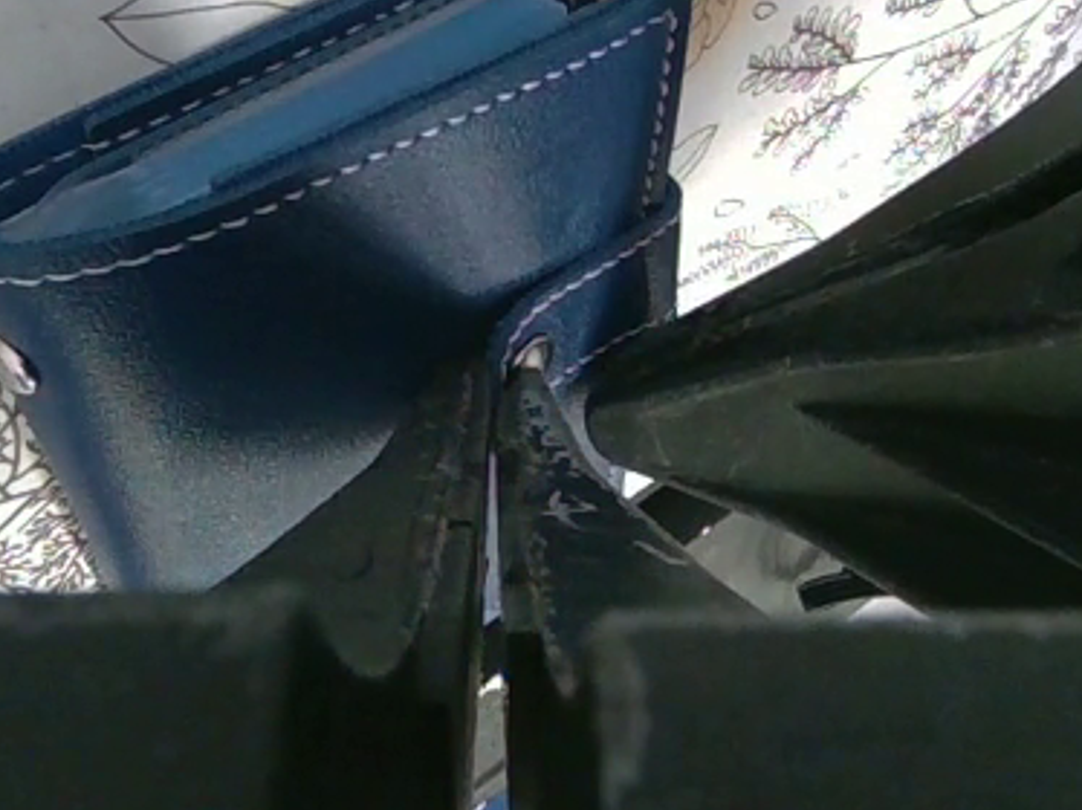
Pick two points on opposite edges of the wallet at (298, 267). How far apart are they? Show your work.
Physical span ≈ 7.7 cm
Opposite edges: (19, 407), (679, 77)
Span in the image = √((679 - 19)² + (407 - 77)²) = 738 px
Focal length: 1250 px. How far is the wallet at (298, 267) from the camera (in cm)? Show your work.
Depth = focal length × physical span / span in the image = 1250 × 7.7 / 738 = 13.0 cm
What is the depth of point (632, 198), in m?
0.147
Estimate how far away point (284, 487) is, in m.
0.139
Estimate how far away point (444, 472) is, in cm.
10.5
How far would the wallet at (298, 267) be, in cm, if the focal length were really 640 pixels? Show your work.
Depth = focal length × physical span / span in the image = 640 × 7.7 / 738 = 6.7 cm
